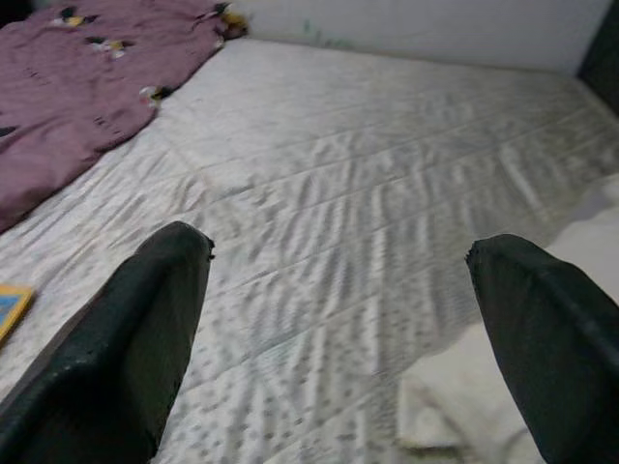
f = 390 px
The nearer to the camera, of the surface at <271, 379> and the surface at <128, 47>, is the surface at <271, 379>.
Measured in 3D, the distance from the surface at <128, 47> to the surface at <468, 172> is 94.7 centimetres.
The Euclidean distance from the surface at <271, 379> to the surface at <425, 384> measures 15.9 centimetres.
